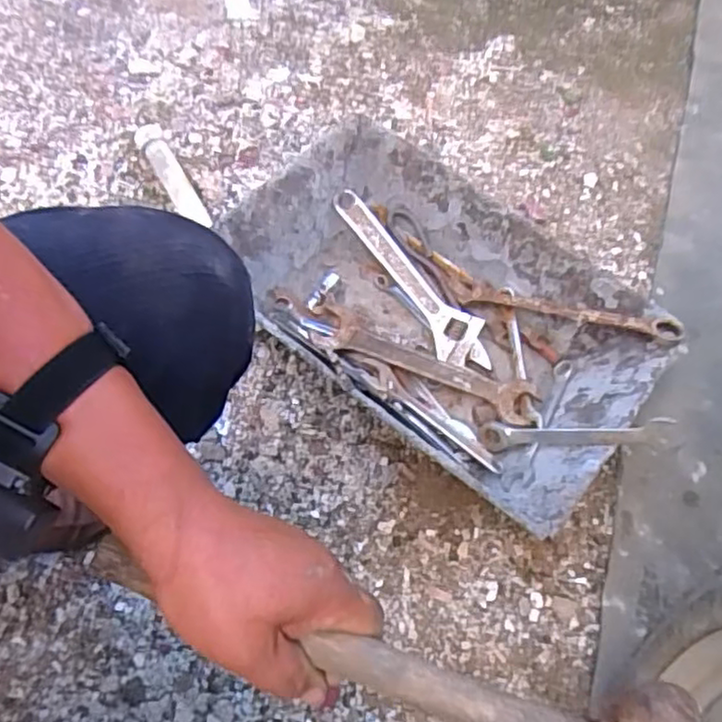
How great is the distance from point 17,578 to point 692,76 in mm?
1169

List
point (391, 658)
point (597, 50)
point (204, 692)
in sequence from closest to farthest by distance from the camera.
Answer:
point (391, 658) < point (204, 692) < point (597, 50)

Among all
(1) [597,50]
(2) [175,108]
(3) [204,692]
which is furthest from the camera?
(1) [597,50]

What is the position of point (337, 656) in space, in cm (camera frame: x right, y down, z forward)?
(-1.2, 14.9, 33.4)

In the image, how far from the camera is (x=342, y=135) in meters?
0.825

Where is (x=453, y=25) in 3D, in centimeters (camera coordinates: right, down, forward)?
(15.0, -54.7, 109.3)

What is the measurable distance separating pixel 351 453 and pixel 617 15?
87.7 cm

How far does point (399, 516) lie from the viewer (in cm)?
72.3

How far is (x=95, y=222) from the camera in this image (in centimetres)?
40.1

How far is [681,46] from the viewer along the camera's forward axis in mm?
1095

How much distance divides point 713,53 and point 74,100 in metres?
1.000

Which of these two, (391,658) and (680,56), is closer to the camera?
(391,658)

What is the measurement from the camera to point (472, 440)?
747mm

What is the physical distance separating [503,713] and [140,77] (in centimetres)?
99.0

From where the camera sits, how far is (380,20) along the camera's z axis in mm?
1083

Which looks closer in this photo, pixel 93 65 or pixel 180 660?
pixel 180 660

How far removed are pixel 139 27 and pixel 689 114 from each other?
0.862 metres

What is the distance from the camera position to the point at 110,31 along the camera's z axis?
3.412 feet

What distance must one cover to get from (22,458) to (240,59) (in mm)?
875

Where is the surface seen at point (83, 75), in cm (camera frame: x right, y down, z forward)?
(-41.3, -42.5, 99.3)

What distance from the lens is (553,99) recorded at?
1.028 m

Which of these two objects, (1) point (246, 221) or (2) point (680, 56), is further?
(2) point (680, 56)

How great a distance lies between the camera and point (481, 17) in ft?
3.601
